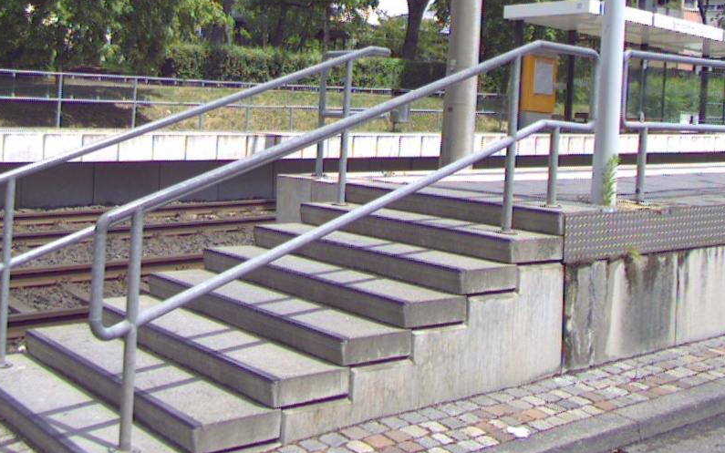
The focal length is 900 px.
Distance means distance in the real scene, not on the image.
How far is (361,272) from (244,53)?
29.3 m

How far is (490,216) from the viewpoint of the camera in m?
5.46

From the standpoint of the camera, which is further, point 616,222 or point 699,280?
point 699,280

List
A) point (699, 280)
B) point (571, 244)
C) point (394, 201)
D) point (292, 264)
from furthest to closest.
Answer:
point (699, 280)
point (394, 201)
point (571, 244)
point (292, 264)

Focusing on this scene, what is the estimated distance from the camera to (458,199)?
5593mm

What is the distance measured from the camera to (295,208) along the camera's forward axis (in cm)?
599

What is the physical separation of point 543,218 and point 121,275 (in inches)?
176

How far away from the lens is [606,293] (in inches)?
223

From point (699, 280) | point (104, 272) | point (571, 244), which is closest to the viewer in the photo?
point (571, 244)

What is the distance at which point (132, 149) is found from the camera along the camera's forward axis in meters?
13.1

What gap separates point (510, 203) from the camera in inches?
209

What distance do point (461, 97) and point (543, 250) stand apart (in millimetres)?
8097

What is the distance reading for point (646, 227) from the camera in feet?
19.1

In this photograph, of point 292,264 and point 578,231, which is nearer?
point 292,264

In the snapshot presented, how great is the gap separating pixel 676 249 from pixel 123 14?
19723 millimetres

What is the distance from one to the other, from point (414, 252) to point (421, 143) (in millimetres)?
12917

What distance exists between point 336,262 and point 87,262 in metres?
3.89

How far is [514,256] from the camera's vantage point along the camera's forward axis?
4959mm

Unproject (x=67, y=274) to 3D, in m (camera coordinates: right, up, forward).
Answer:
(-2.68, -0.44, 7.95)

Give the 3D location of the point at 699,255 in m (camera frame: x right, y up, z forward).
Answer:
(2.13, -0.15, 6.37)

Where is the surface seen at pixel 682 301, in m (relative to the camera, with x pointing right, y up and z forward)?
(1.99, -0.43, 6.30)

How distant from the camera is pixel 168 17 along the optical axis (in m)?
21.7
